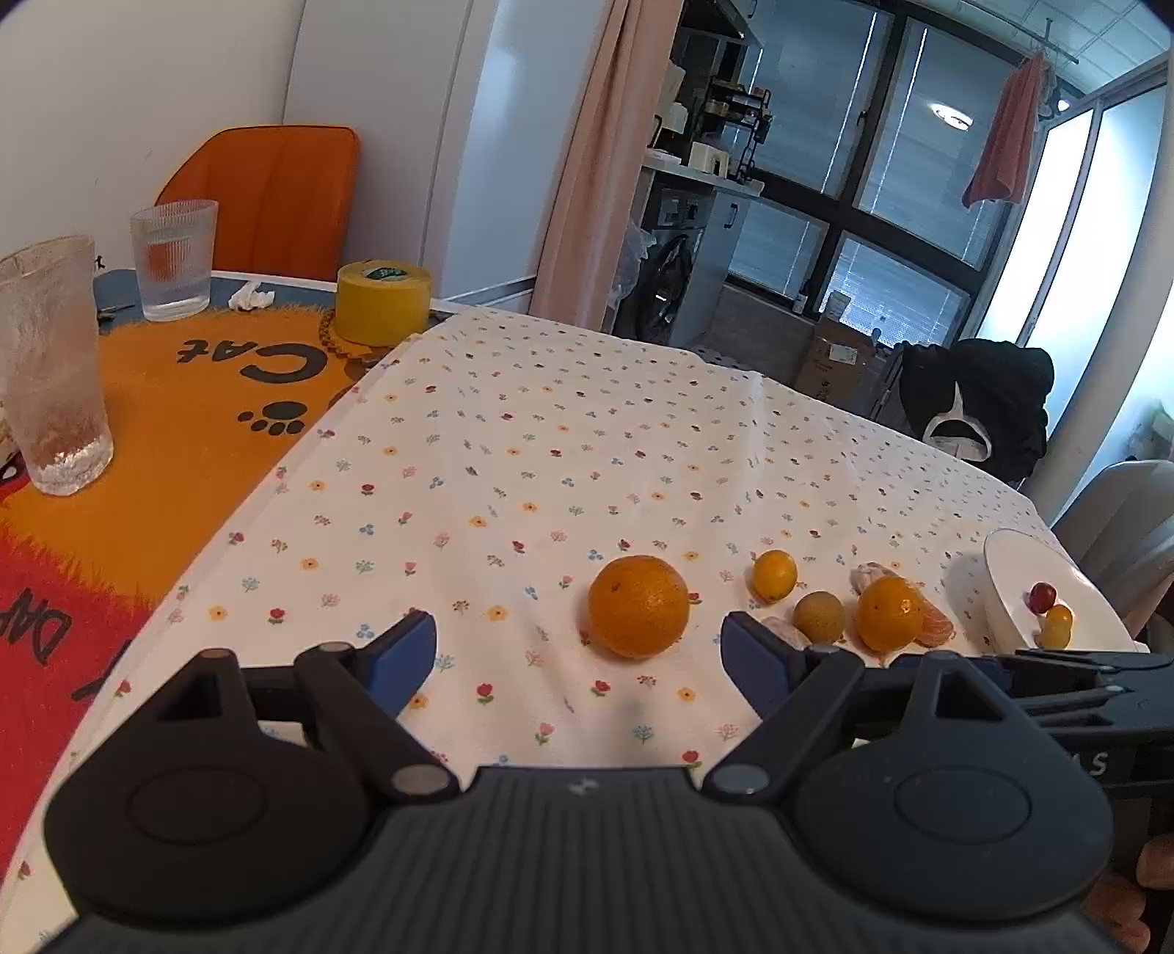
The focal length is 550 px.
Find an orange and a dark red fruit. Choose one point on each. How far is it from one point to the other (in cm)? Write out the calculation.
Orange: at (637, 601), depth ≈ 20.4 cm
Dark red fruit: at (1041, 597), depth ≈ 30.2 cm
Offset across the image ≈ 33.4 cm
Depth offset = 30.2 - 20.4 = 9.8 cm
Distance = √(offset across the image² + depth offset²) = √(33.4² + 9.8²) = 34.8 cm
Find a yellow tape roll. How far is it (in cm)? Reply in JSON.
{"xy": [381, 299], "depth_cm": 37.6}
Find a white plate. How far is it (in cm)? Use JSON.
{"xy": [1017, 561], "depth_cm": 32.5}
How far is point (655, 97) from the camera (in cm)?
100.2
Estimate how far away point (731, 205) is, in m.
2.13
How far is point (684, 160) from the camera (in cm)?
168.8
